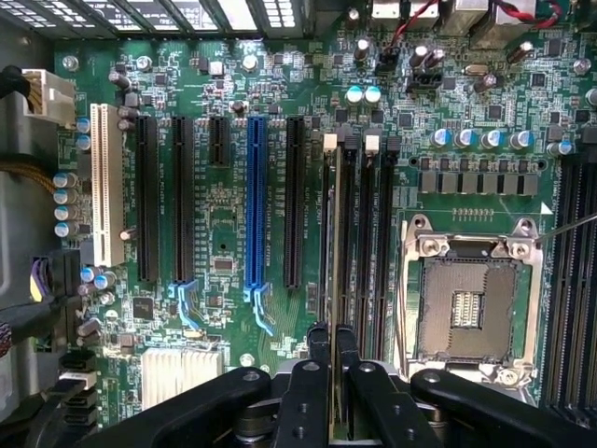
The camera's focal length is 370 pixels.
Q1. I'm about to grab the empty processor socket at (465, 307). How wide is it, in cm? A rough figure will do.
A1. about 5 cm

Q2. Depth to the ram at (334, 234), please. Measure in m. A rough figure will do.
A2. about 0.20 m

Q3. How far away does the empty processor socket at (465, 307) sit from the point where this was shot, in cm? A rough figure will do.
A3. about 20 cm

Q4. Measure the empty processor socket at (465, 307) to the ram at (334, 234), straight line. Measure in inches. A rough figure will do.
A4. about 3 in

